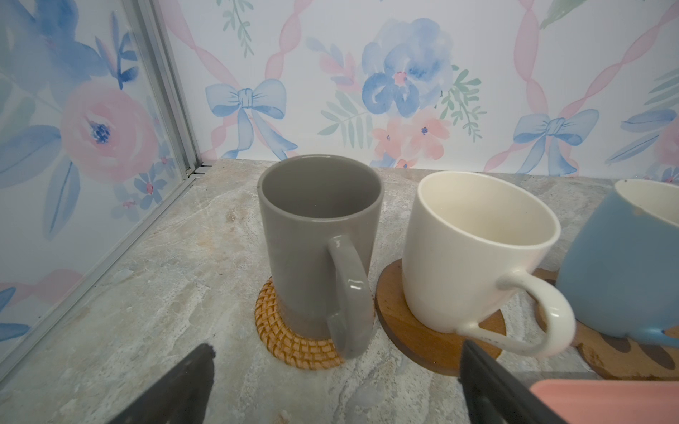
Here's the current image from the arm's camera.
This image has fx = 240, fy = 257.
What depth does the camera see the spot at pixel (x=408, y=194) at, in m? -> approx. 0.368m
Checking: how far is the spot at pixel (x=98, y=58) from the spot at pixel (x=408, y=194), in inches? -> approx. 17.3in
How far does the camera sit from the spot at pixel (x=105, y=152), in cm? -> approx. 30.6cm
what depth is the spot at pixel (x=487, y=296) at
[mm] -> approx. 141mm
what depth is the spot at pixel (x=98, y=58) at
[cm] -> approx. 29.5cm
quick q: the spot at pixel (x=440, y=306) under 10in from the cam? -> yes
